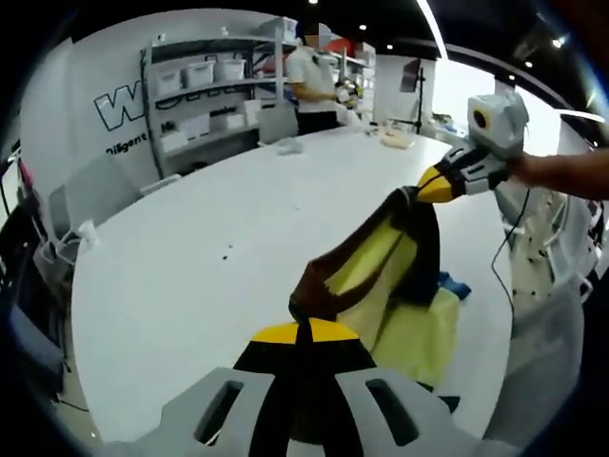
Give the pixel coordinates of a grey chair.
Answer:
(95, 190)

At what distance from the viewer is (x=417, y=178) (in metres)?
0.71

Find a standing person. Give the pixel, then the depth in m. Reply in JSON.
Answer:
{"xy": [314, 82], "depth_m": 1.241}

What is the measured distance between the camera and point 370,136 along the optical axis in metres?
1.29

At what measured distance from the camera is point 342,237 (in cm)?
43.4

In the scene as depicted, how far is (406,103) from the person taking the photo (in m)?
3.62

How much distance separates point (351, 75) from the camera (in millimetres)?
3016

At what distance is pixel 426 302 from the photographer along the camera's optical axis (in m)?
0.28

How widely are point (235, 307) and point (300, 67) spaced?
1.58 meters

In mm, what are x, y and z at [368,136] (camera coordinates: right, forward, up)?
(421, 1271, 643)

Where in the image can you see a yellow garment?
[383,277]

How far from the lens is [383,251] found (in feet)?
0.57

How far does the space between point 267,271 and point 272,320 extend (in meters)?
0.10

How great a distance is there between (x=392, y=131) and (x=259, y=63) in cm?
222.7

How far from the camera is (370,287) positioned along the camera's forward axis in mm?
157

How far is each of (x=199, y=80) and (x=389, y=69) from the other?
478.7 cm

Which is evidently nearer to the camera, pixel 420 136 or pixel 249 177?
pixel 249 177

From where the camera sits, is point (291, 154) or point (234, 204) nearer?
point (234, 204)

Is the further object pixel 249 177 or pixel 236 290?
pixel 249 177

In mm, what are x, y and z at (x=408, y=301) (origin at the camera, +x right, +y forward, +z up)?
(167, 293, -121)

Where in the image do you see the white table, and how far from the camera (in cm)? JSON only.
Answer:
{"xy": [191, 257], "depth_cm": 38.3}
